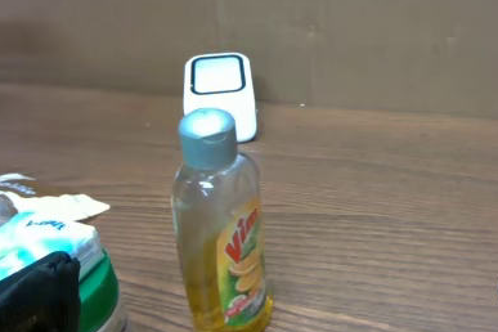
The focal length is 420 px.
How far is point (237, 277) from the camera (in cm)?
25.4
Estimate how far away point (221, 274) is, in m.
0.25
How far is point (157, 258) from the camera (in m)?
0.36
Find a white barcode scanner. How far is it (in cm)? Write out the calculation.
Location: (219, 88)
Edges: (184, 97), (254, 97)
Apparent span = 254 - 184 = 70 px
Real span ≈ 8.9 cm
Distance = focal length × real span / apparent span = 420 × 8.9 / 70 = 53.4 cm
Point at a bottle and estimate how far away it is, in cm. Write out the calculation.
Location: (216, 189)
Edges: (176, 236), (261, 227)
Apparent span = √((261 - 176)² + (236 - 227)²) = 85 px
Real span ≈ 5.0 cm
Distance = focal length × real span / apparent span = 420 × 5.0 / 85 = 24.7 cm
